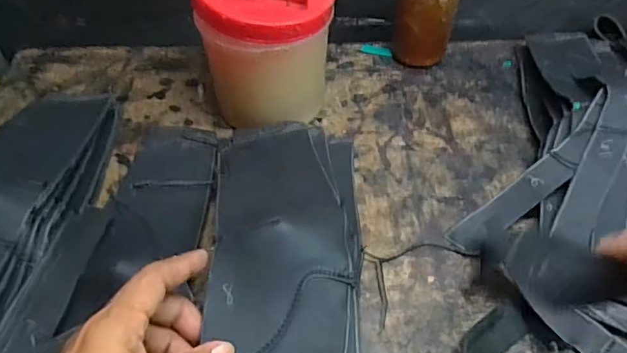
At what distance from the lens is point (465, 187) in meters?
0.469

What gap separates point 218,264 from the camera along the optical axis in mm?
312

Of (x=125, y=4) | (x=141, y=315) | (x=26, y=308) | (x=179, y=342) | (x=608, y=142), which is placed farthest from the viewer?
(x=125, y=4)

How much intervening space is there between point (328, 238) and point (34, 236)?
0.217 meters

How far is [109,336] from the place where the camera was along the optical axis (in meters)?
0.238

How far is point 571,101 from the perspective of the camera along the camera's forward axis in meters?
0.454

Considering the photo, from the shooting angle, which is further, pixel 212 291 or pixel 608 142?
pixel 608 142

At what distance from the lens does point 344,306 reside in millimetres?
311

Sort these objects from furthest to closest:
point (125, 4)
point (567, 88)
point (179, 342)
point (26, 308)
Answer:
point (125, 4) → point (567, 88) → point (26, 308) → point (179, 342)

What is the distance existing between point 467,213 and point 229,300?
235 millimetres

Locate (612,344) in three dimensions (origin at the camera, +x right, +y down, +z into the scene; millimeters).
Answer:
(193, 109, 341)

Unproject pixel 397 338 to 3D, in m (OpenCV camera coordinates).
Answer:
(0.061, 0.117, 0.382)

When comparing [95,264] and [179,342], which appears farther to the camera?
[95,264]

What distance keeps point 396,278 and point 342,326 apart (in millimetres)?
116

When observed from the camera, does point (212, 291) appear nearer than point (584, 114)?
Yes

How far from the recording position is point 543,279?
0.882 feet

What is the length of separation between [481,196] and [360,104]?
157 millimetres

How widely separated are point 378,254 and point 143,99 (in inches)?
11.86

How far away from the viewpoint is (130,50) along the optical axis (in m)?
0.599

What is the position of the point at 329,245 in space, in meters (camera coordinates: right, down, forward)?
(0.010, 0.042, 0.319)

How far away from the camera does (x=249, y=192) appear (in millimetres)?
364

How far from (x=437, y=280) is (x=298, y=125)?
0.184m

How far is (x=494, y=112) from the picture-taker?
0.531 metres
